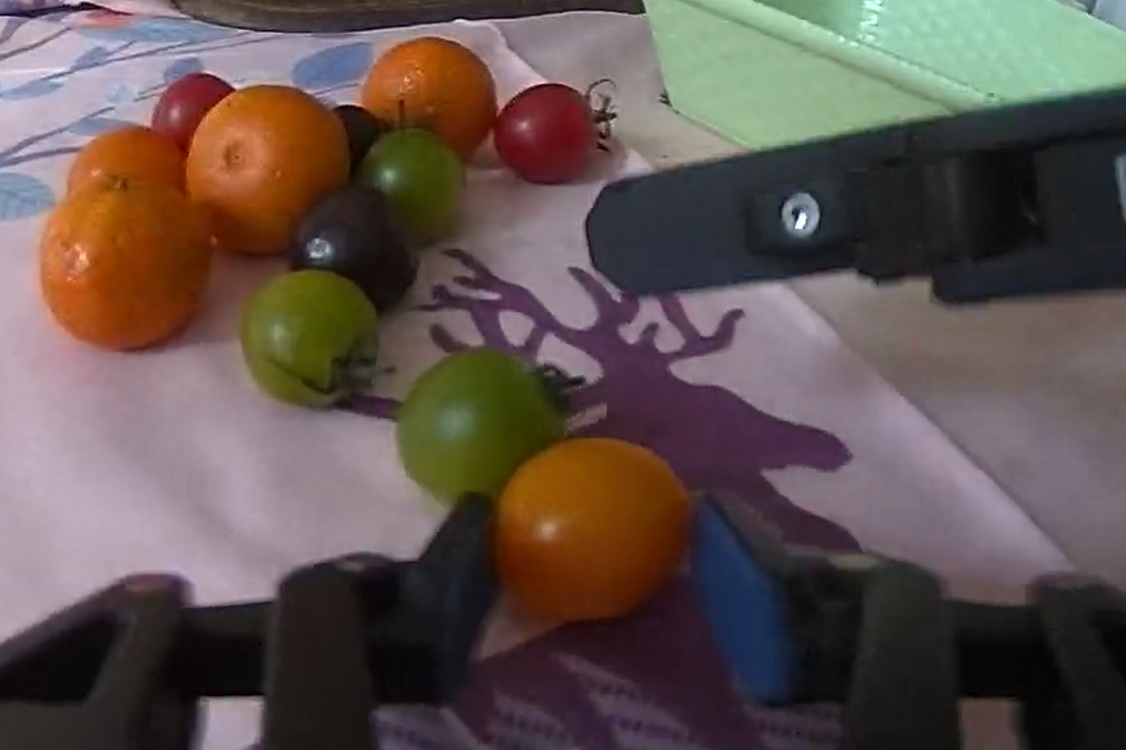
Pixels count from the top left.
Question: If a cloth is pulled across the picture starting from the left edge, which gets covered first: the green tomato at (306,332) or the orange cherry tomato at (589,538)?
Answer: the green tomato

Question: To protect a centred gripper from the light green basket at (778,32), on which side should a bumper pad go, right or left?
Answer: right

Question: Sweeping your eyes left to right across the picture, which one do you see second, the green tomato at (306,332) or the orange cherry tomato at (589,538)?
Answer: the orange cherry tomato

